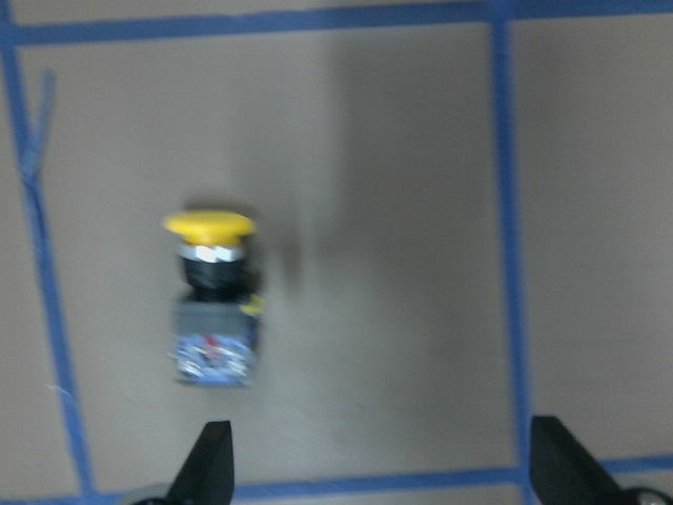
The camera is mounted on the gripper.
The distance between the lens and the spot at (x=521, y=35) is 24.3 cm.
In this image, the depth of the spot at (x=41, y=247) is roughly 25.8 cm.
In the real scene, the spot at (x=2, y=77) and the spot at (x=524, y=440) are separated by 33.6 cm, point to point.
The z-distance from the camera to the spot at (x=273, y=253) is 25.6 cm.
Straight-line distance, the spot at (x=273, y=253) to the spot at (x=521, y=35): 16.7 cm.
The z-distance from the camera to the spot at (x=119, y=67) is 24.5 cm.
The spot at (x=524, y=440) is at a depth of 27.2 cm.
